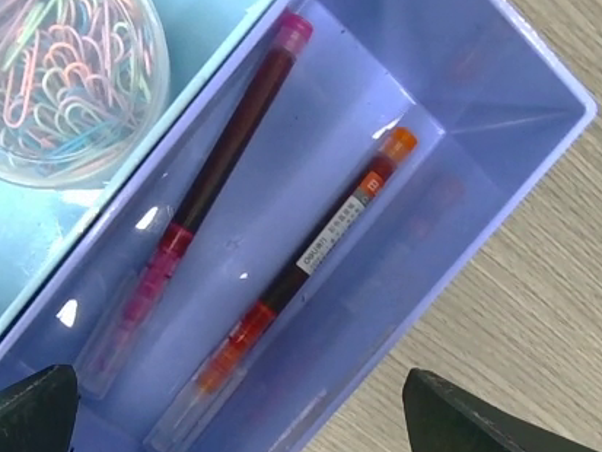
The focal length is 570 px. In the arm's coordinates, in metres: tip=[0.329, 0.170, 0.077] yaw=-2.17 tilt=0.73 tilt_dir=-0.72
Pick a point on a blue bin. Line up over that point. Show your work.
Blue bin: pixel (417, 47)
Where the gripper would land: (223, 341)
Offset right in the picture ≈ 0.056 m
Offset up in the picture ≈ 0.093 m
Picture right, in the arm's axes = (cos(yaw), sin(yaw)) = (cos(-2.17), sin(-2.17)) = (-0.564, -0.826)
Picture up, in the arm's axes = (-sin(yaw), cos(yaw)) = (0.826, -0.564)
Move = offset right · picture right + offset up · picture up = 0.056 · (-0.564, -0.826) + 0.093 · (0.826, -0.564) = (0.045, -0.099) m
New position = tip + move = (0.329, 0.170) + (0.045, -0.099) = (0.374, 0.071) m
Distance to move = √(0.045² + (-0.099)²) = 0.109 m
Lined up to begin with (within 0.02 m)? 0.109 ≥ 0.02, so no
